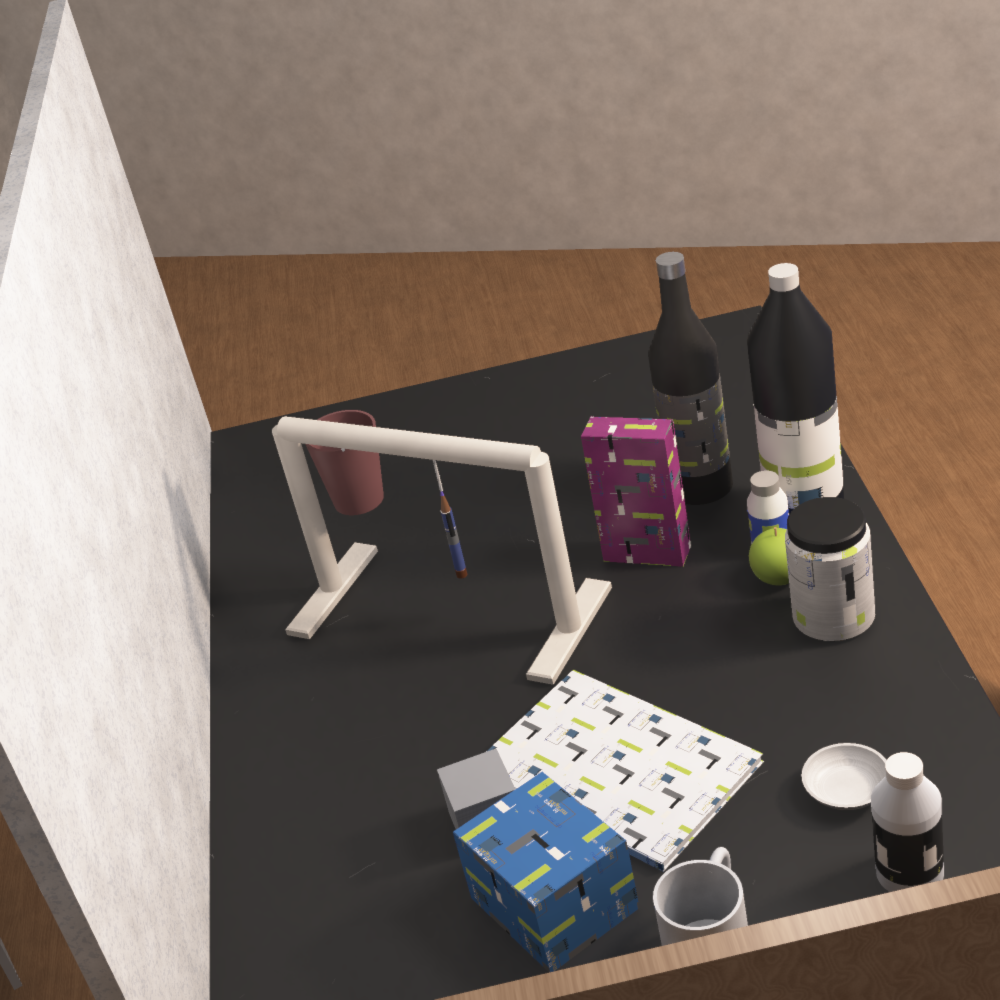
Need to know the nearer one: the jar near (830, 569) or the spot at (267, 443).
the jar near (830, 569)
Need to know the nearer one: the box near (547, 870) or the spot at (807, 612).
the box near (547, 870)
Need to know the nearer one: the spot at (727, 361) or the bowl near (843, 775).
the bowl near (843, 775)
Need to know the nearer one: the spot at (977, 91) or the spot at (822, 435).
the spot at (822, 435)
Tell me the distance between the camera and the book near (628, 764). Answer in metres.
Depth: 1.6 metres.
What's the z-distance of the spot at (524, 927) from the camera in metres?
Close to 1.4 metres.
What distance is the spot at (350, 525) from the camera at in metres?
Roughly 2.0 metres from the viewpoint.
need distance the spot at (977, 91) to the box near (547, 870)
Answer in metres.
Estimated: 2.9 metres.
